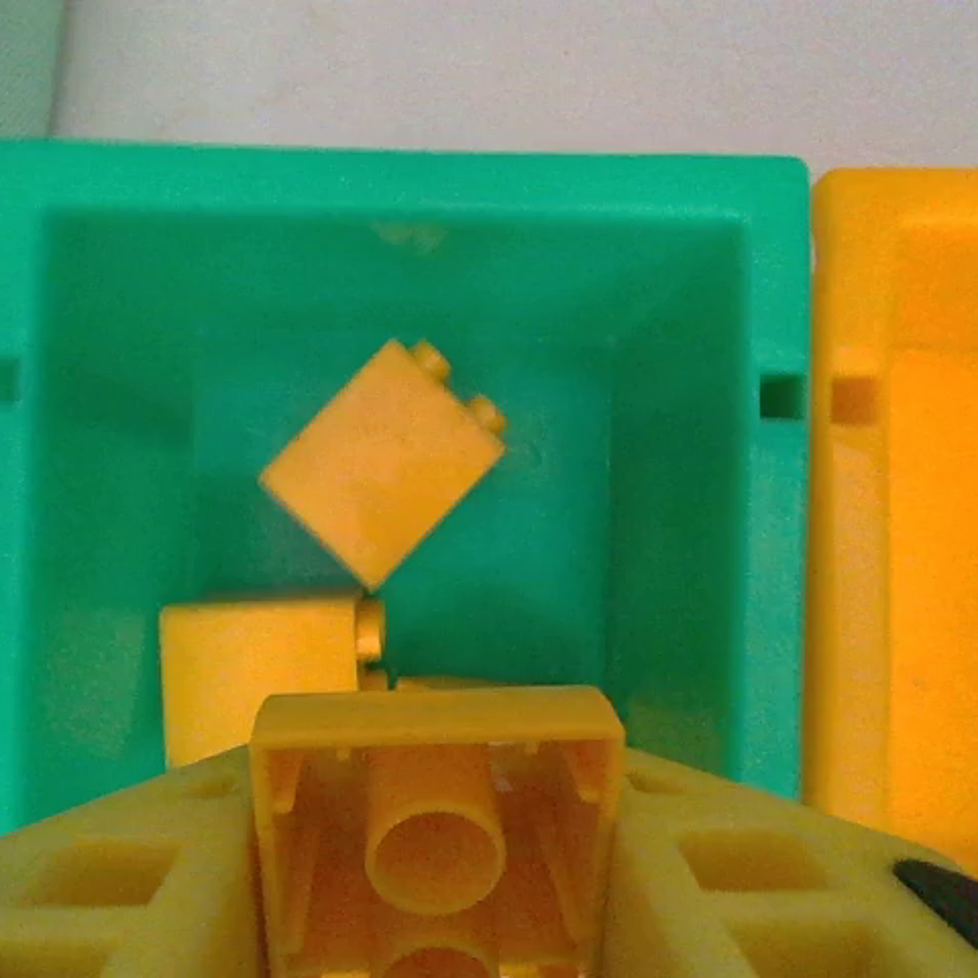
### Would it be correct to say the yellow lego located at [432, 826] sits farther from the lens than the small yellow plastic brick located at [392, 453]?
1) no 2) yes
1)

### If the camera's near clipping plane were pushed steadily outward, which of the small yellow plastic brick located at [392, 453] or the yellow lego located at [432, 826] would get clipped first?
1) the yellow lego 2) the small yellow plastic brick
1)

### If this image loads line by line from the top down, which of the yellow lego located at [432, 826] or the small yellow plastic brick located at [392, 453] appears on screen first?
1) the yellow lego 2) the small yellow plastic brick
2)

